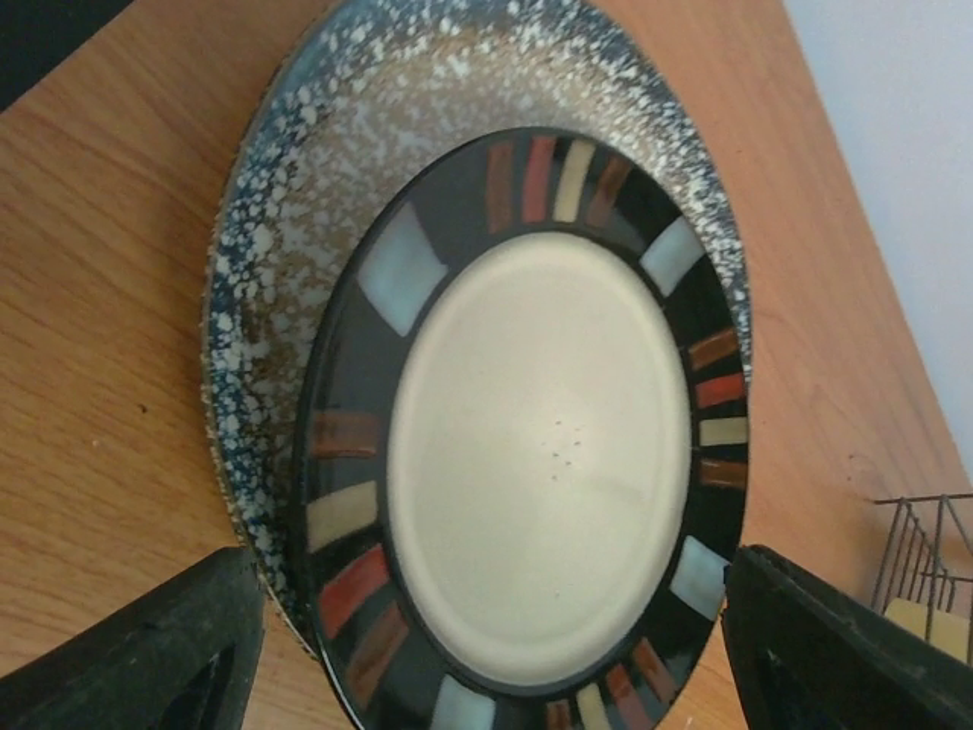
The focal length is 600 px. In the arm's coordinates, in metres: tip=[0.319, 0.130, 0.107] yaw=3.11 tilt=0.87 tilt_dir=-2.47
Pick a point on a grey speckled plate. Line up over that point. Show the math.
Grey speckled plate: pixel (386, 84)
Going straight down, the gripper lands at: (319, 531)
Gap right in the picture: about 0.028 m
Gap up in the picture: about 0.130 m
Picture right, in the arm's axes = (cos(yaw), sin(yaw)) = (cos(3.11), sin(3.11)) = (-1.000, 0.032)
Picture up, in the arm's axes = (-sin(yaw), cos(yaw)) = (-0.032, -1.000)
Move = gap right * picture right + gap up * picture up = 0.028 * (-1.000, 0.032) + 0.130 * (-0.032, -1.000) = (-0.032, -0.129) m
Goal = tip + move = (0.319, 0.130) + (-0.032, -0.129) = (0.287, 0.001) m
Distance to move = sqrt((-0.032)^2 + (-0.129)^2) = 0.133 m
Lined up before moving (within 0.02 m)? 0.133 >= 0.02, so no
